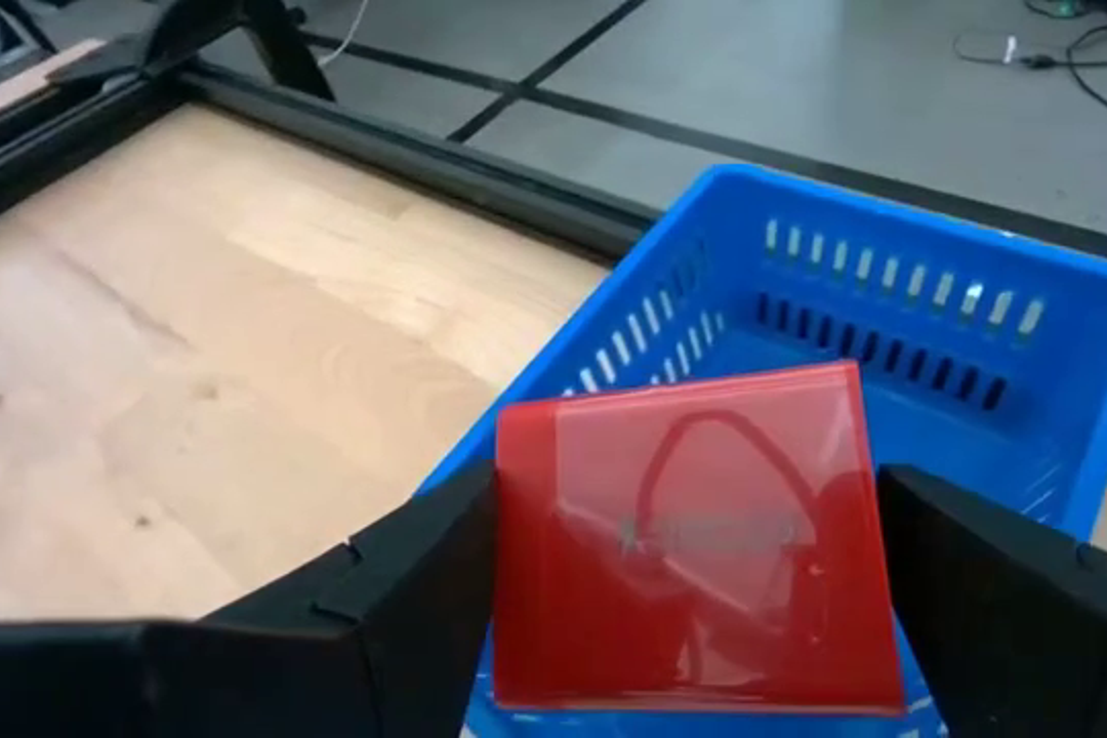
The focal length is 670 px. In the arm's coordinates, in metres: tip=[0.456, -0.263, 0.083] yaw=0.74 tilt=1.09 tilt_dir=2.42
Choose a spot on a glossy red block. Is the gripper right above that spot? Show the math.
Glossy red block: at (691, 593)
Spot straight below the gripper: (684, 482)
Gap right in the picture ≈ 0.001 m
Gap up in the picture ≈ -0.024 m
Picture right, in the arm's axes = (cos(yaw), sin(yaw)) = (cos(0.74), sin(0.74)) = (0.738, 0.674)
Picture up, in the arm's axes = (-sin(yaw), cos(yaw)) = (-0.674, 0.738)
Move = gap right × picture right + gap up × picture up = 0.001 × (0.738, 0.674) + (-0.024) × (-0.674, 0.738) = (0.017, -0.017) m
Target = tip + move = (0.456, -0.263) + (0.017, -0.017) = (0.473, -0.280) m
Length of the move = √(0.017² + (-0.017)²) = 0.024 m
Lined up (within 0.02 m)? 0.024 ≥ 0.02, so no
